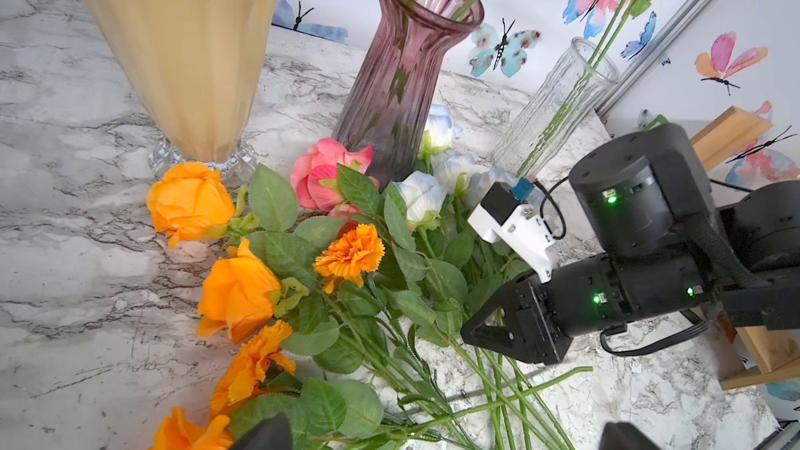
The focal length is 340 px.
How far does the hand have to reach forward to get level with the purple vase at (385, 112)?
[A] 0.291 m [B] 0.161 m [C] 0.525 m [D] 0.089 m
A
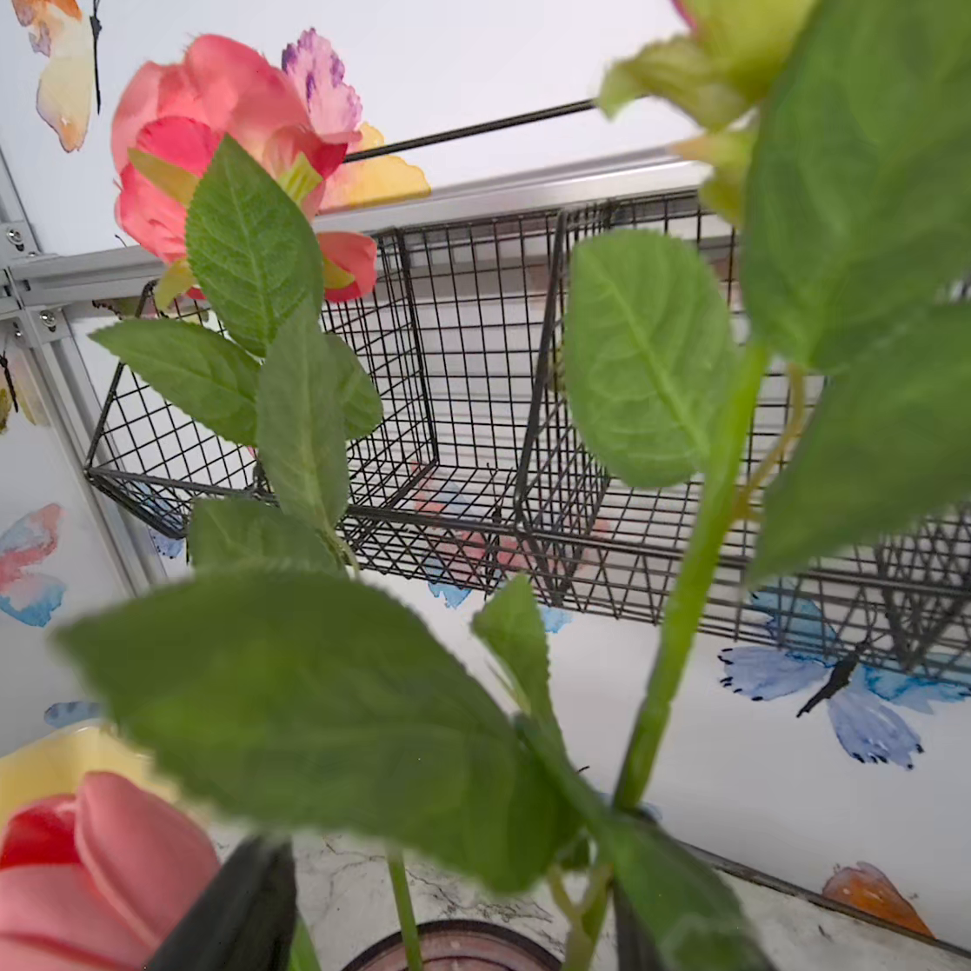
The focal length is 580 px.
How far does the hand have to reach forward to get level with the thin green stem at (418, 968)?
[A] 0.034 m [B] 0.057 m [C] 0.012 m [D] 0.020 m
A
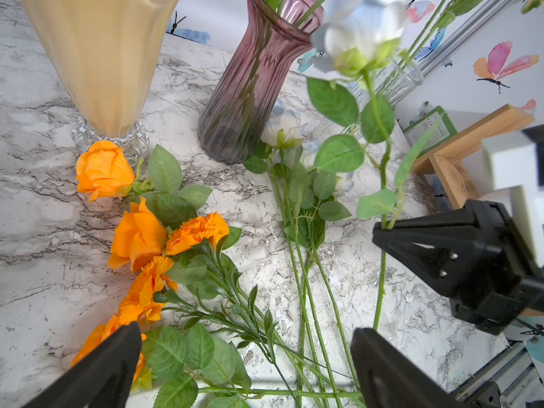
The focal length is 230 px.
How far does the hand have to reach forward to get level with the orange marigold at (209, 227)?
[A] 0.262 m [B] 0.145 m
B
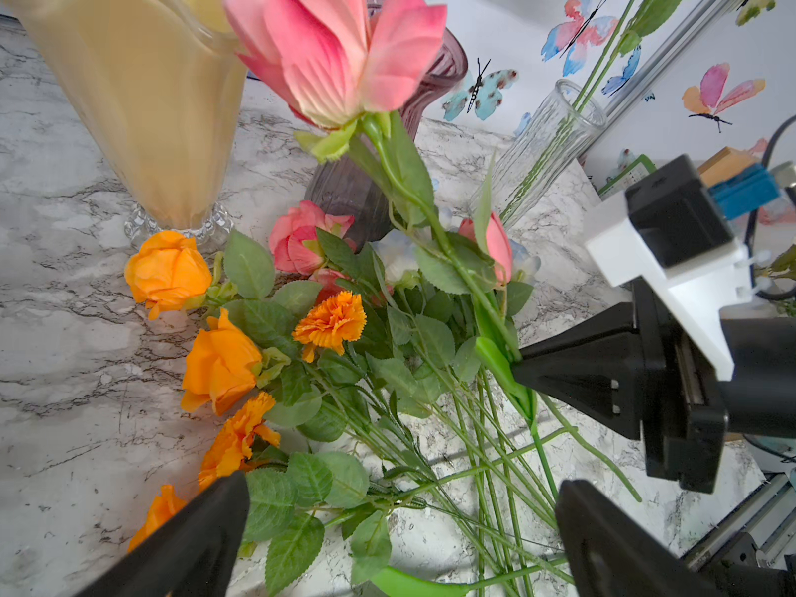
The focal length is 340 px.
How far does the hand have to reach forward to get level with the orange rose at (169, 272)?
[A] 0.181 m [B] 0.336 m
A
